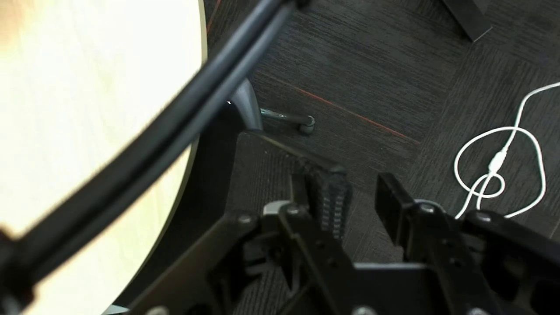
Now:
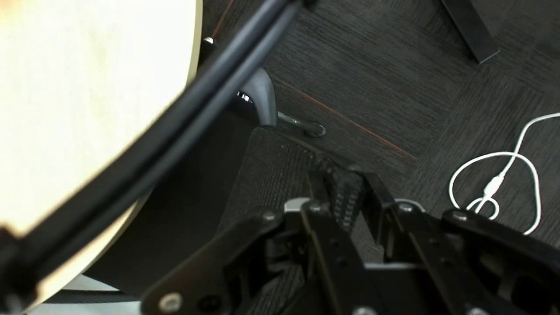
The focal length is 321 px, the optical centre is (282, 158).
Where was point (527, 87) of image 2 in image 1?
[522, 60]
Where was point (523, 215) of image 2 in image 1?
[529, 187]
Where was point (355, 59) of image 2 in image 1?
[349, 49]
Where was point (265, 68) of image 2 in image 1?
[259, 69]
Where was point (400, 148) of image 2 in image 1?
[402, 134]
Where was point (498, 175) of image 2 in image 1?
[500, 150]
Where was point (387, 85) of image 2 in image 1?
[383, 72]
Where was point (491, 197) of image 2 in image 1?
[496, 172]
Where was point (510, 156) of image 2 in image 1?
[511, 131]
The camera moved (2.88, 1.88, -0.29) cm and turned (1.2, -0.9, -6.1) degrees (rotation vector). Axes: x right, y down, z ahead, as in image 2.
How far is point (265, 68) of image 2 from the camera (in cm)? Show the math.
In image 1: (259, 69)
Lens distortion: small
Corrected for the turn = (259, 69) rotated by (-1.2, 0.9, 6.1) degrees = (273, 75)
Shift in x = 273 − 265 = 8 px, too small to triangulate
Depth ≈ 106.7 cm
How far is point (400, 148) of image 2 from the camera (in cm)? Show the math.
In image 1: (402, 134)
Lens distortion: small
Corrected for the turn = (402, 134) rotated by (-1.2, 0.9, 6.1) degrees = (409, 154)
Shift in x = 409 − 400 = 9 px, too small to triangulate
Depth ≈ 107.4 cm
